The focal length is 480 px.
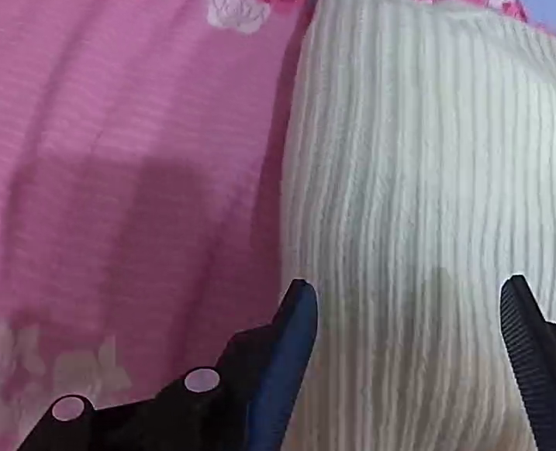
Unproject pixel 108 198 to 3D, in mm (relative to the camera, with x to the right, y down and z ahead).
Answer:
(-77, -10, 206)

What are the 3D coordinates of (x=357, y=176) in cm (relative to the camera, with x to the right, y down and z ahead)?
(2.8, -1.7, 16.6)

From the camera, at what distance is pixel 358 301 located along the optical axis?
157mm

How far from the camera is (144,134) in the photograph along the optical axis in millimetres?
220

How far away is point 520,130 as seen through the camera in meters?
0.189

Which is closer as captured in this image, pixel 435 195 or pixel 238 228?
pixel 435 195

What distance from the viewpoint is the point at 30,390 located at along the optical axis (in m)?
0.171

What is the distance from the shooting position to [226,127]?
23.1 cm

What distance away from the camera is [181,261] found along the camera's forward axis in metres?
0.204

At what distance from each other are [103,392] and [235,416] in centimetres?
12.4

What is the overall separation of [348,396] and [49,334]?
123mm

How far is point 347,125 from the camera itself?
0.177 metres

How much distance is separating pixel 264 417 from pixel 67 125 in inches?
7.13

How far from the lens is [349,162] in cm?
16.9

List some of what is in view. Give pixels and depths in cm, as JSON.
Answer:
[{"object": "pink floral sheet", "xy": [20, 125], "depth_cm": 20.6}, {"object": "white ribbed knit", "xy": [486, 187], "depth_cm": 17.6}]

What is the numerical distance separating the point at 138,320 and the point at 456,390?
0.414 feet

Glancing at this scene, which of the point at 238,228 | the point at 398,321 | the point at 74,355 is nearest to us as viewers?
the point at 398,321
